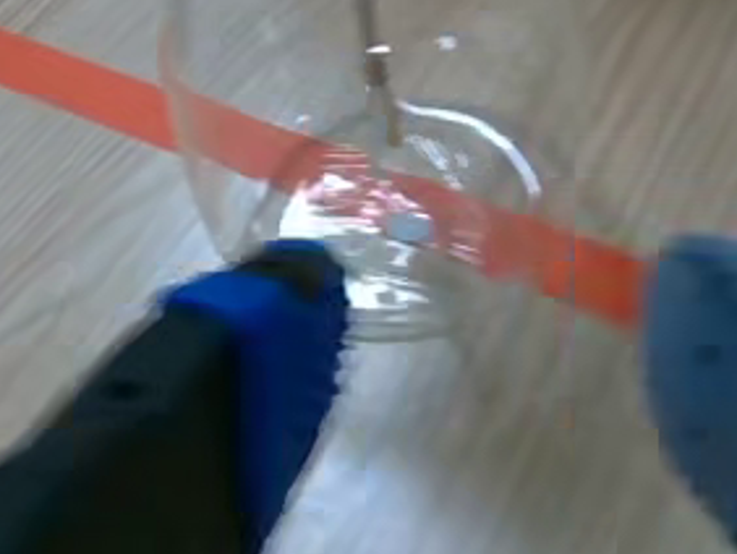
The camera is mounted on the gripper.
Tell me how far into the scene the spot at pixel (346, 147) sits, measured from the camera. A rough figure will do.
around 20 cm

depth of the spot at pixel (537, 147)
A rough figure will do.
around 23 cm

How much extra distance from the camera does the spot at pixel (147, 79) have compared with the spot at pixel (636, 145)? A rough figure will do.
around 4 cm

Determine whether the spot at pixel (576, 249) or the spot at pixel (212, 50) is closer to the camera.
the spot at pixel (212, 50)

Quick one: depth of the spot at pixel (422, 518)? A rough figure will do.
around 22 cm

